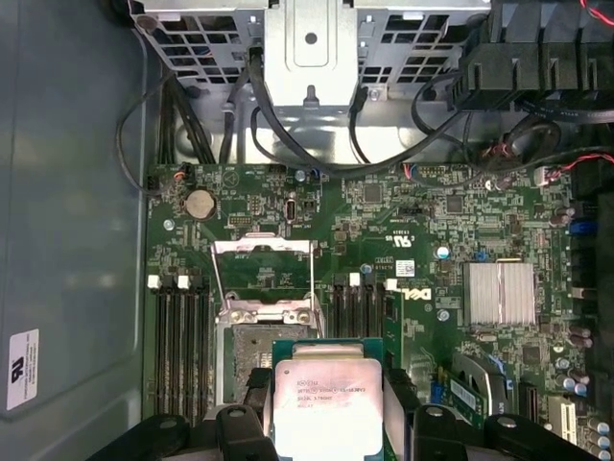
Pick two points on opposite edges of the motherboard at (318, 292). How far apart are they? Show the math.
True size ~ 29.4 cm
Endpoints: (147, 282), (574, 309)
Apparent size = sqrt((574 - 147)**2 + (309 - 282)**2) = 428 px
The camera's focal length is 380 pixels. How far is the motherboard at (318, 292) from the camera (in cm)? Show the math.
Depth = focal length * true size / apparent size = 380 * 29.4 / 428 = 26.1 cm
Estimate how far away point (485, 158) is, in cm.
26.8
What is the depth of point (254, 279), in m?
0.269
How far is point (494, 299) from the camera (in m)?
0.257
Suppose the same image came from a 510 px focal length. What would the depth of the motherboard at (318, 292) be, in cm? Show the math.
Depth = focal length * true size / apparent size = 510 * 29.4 / 428 = 35.0 cm
